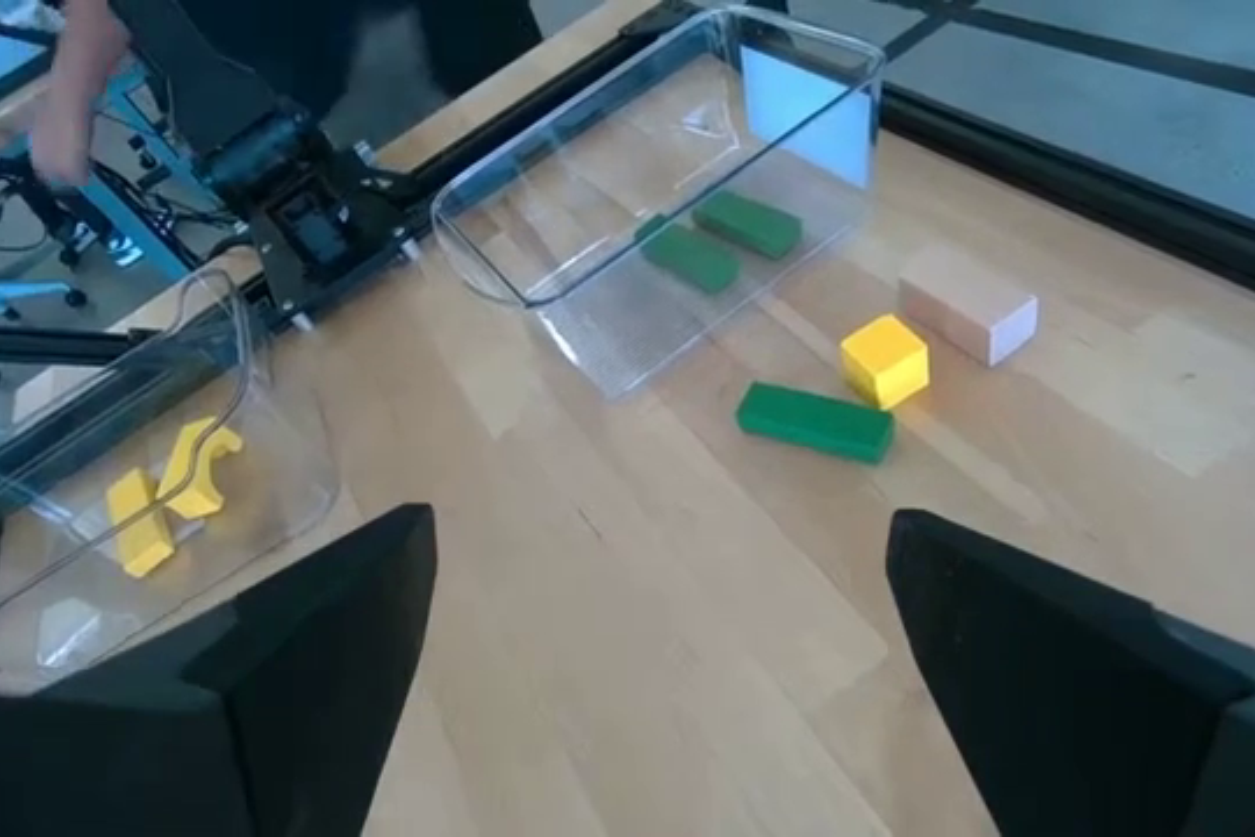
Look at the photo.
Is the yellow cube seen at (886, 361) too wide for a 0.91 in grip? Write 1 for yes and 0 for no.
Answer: 1
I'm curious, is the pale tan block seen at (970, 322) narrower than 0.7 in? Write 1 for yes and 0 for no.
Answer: 0
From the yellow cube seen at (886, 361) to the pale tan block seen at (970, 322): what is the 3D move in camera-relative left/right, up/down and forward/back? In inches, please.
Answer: right: 1.6 in, up: 0.8 in, back: 0.0 in
